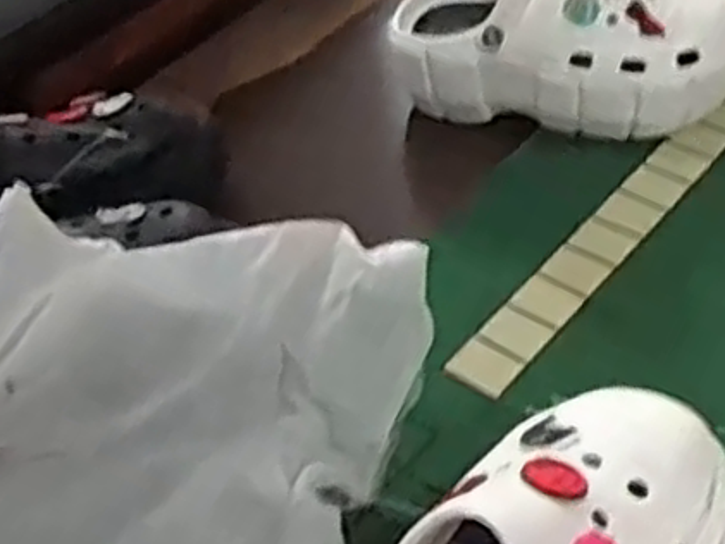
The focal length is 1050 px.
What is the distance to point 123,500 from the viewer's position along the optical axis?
517mm

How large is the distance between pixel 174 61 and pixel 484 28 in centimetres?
30.8

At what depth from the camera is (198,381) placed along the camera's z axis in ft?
1.838

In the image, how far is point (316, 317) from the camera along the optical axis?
0.554 m

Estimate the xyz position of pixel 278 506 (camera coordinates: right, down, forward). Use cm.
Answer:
(-3.8, 10.7, 49.5)

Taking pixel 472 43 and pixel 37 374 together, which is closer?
pixel 37 374

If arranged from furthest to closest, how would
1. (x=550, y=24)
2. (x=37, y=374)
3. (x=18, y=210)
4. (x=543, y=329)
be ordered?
(x=550, y=24), (x=543, y=329), (x=37, y=374), (x=18, y=210)

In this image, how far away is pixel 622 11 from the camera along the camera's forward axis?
2.309 feet

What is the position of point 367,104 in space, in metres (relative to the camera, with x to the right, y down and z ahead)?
(0.005, -0.136, 0.851)

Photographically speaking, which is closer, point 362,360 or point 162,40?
point 362,360

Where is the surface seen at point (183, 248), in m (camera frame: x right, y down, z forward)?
(-0.089, -0.012, 0.539)

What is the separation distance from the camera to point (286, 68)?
34.82 inches

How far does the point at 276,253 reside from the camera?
55.4 centimetres

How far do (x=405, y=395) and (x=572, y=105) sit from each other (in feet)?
0.930

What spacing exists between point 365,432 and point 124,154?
0.911 ft

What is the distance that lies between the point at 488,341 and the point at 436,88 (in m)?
0.218

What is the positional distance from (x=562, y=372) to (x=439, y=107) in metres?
0.260

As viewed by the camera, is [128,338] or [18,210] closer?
[18,210]

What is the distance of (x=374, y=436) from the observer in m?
0.534

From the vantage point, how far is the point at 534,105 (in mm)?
730

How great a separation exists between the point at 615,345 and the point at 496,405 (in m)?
0.076

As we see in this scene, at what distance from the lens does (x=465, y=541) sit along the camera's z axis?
1.532 feet

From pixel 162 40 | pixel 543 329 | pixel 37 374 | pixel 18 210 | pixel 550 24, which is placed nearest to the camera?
pixel 18 210
